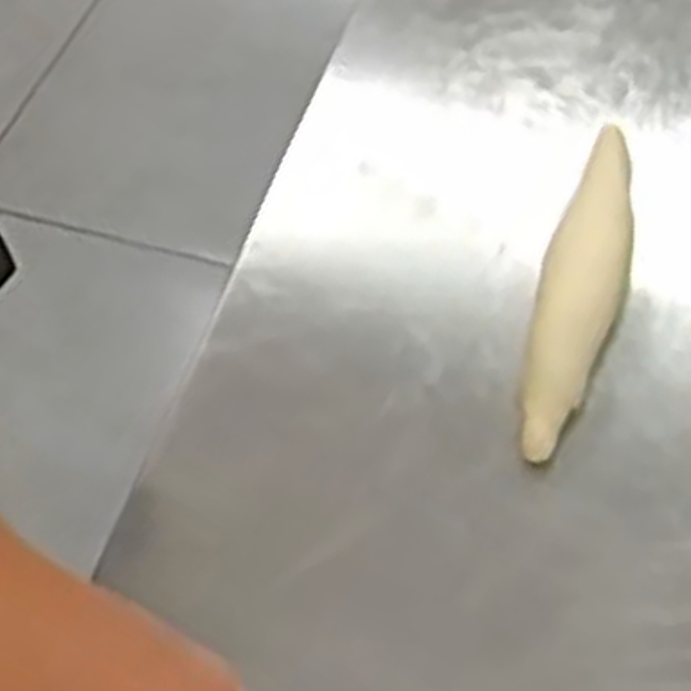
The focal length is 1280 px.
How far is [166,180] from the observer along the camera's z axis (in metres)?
1.531

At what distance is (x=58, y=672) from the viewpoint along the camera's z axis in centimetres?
30.3

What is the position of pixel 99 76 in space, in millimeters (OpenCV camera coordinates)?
(-325, -359, 1716)

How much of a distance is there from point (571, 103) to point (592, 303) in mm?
112

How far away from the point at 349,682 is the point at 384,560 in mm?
38

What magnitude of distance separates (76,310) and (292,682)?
1.108 m

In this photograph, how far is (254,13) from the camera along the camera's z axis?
1771mm

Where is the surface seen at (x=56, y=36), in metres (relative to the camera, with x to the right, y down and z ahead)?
(-0.401, -0.431, 1.798)

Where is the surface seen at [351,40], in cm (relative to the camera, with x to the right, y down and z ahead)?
(0.2, -12.6, 52.2)

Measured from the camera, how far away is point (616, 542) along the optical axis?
397 millimetres

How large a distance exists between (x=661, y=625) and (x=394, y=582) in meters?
0.081

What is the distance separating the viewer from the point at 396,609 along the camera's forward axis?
1.314 feet

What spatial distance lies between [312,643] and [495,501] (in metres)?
0.071

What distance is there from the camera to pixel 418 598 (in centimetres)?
40.1

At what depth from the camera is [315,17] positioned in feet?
5.729

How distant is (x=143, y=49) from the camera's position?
5.791 feet

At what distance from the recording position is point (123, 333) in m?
1.445
